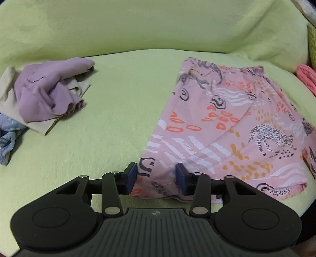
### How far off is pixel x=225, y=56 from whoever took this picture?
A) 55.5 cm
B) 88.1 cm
A) 55.5 cm

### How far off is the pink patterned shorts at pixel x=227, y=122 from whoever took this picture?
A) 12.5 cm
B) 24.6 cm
B) 24.6 cm

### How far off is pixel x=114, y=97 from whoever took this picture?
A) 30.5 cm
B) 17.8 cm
A) 30.5 cm

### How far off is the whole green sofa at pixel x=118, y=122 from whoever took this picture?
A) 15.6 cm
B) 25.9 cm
B) 25.9 cm

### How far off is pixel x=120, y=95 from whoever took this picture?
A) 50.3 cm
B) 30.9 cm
B) 30.9 cm

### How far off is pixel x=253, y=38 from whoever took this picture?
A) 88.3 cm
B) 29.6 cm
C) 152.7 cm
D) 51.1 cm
D) 51.1 cm

